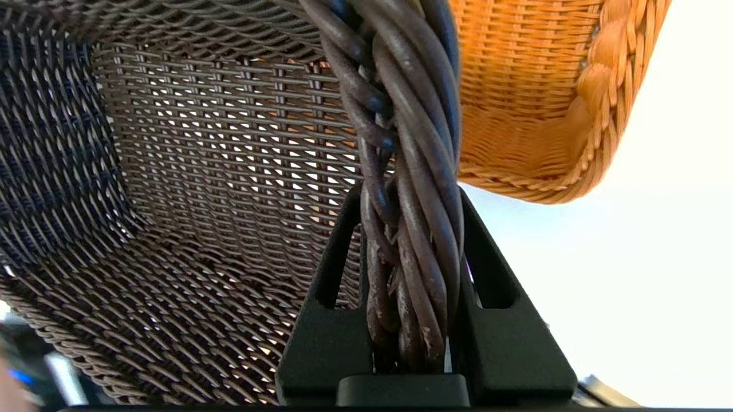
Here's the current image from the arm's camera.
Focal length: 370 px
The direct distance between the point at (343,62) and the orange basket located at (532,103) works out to 27.8 cm.
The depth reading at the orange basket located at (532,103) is 31.4 cm.
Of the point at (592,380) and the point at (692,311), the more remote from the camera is the point at (592,380).
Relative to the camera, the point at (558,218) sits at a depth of 33.5 cm.
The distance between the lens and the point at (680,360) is 30.2 cm.
